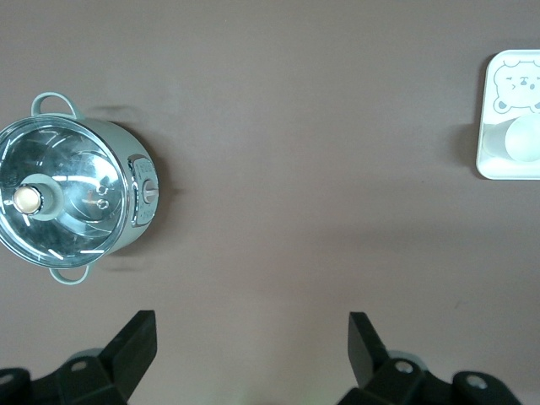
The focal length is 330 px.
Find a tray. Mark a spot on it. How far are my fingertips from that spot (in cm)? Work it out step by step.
Where the fingertips would meet: pixel (252, 329), depth ≈ 16.4 cm
Tray: pixel (494, 164), depth ≈ 58.4 cm
Ahead = object depth - fingertip depth = 58.4 - 16.4 = 42.0 cm
Right of the fingertips ≈ 40.9 cm
Down from the fingertips ≈ -13.7 cm
Distance = sqrt(ahead^2 + right^2 + down^2) = sqrt(42.0^2 + 40.9^2 + (-13.7)^2) = 60.2 cm
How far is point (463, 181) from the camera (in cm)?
60.2
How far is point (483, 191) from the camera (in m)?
0.60
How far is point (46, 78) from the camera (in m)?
0.61
